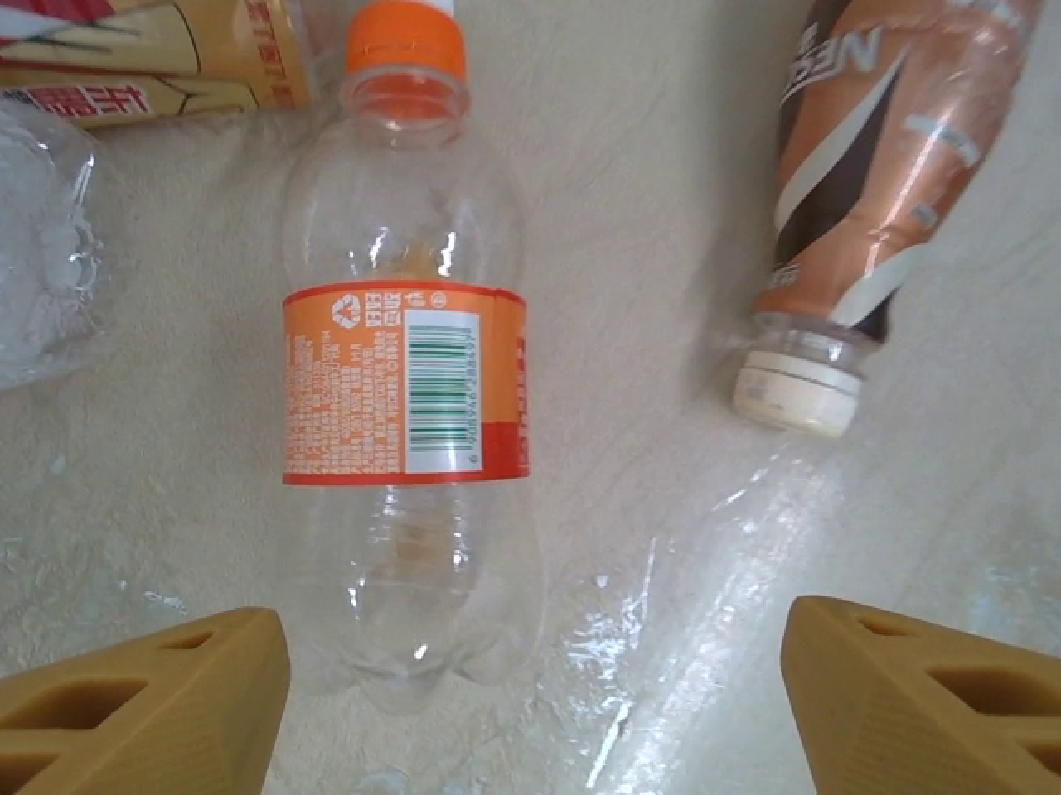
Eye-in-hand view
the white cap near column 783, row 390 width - 0.019 m
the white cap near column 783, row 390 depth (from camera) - 0.175 m
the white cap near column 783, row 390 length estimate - 0.032 m
